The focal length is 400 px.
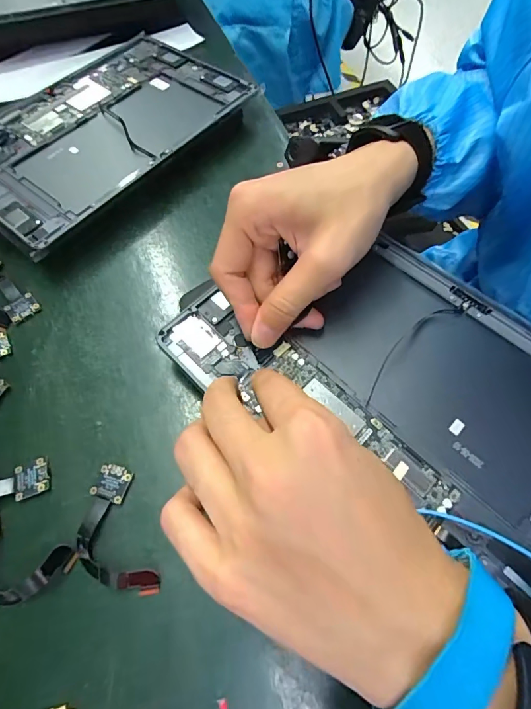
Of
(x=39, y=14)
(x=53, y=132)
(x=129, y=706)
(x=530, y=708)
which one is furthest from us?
(x=39, y=14)

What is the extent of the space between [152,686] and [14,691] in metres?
0.065

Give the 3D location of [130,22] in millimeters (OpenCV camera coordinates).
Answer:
(-158, -388, 423)

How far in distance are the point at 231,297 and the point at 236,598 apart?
143mm

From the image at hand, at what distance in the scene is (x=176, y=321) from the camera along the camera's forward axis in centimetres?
25.8

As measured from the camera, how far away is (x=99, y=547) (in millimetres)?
230

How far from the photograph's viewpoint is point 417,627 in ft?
0.486

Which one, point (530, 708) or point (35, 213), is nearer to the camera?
point (530, 708)

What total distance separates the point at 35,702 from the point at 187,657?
0.236 feet

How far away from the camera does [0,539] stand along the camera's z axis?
0.761 feet

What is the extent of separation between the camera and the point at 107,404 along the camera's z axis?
266mm

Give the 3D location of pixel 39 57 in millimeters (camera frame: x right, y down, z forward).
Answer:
(-258, -339, 415)

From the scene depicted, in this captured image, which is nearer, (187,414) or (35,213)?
(187,414)

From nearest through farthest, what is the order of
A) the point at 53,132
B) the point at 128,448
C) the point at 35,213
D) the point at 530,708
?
the point at 530,708, the point at 128,448, the point at 35,213, the point at 53,132

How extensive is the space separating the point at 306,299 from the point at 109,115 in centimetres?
28.7

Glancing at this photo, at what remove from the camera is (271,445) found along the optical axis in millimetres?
153

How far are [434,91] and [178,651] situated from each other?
0.366m

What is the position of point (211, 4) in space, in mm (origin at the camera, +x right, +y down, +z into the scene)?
(-91, -587, 608)

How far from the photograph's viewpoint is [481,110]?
0.849 ft

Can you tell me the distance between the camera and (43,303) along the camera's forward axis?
0.295 m

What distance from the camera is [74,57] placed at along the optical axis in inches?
16.71

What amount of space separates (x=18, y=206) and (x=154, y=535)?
0.859ft

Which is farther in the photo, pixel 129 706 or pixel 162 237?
pixel 162 237
